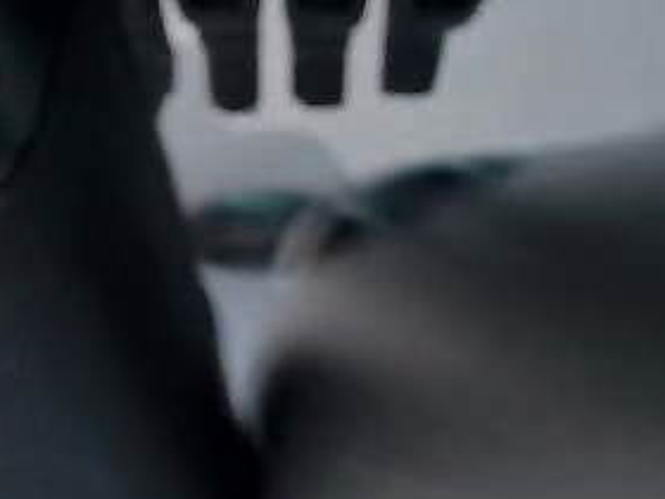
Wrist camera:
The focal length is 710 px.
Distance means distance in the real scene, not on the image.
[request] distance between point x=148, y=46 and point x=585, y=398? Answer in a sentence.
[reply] Point x=148, y=46 and point x=585, y=398 sit about 87 millimetres from each other.
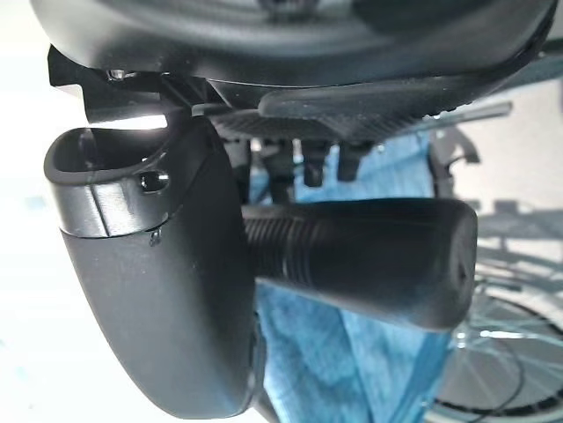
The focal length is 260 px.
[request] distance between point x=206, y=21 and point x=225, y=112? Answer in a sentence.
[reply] Point x=206, y=21 and point x=225, y=112 sit about 40 millimetres from each other.
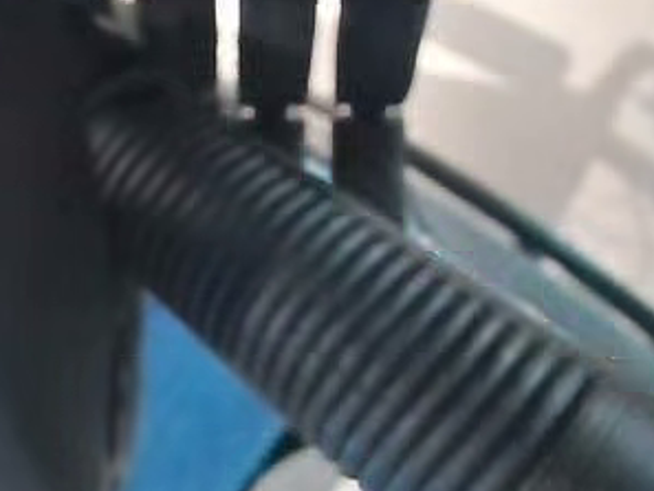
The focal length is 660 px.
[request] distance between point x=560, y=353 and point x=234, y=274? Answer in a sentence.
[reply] Point x=560, y=353 and point x=234, y=274 sit about 39 millimetres from each other.
